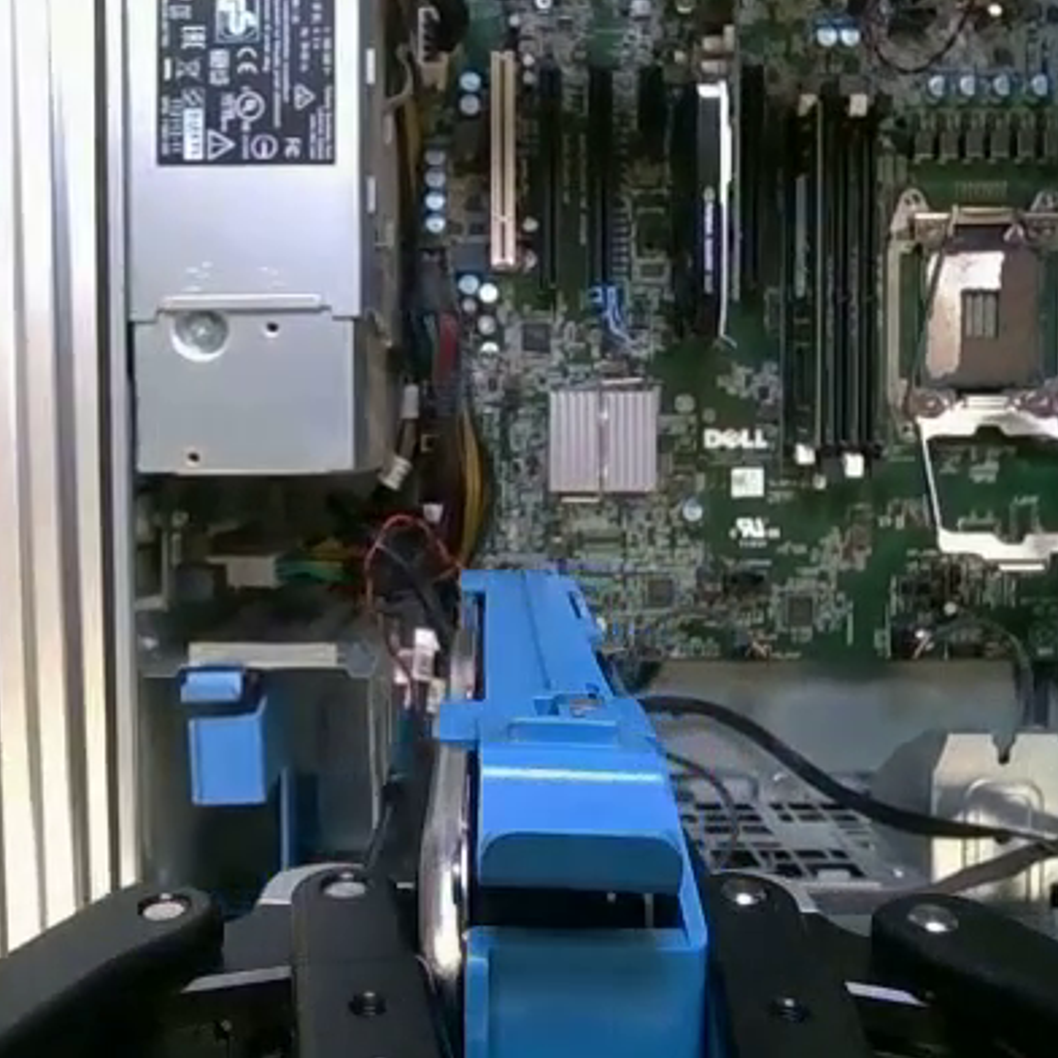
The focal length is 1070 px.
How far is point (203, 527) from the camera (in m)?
0.35
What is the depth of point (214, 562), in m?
0.35
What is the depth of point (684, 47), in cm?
44.2
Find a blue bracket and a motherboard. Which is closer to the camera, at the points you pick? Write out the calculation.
Blue bracket: at (576, 1010), depth ≈ 9.6 cm
Motherboard: at (821, 246), depth ≈ 43.7 cm
Comparison: 9.6 < 43.7
Closer to the camera: blue bracket
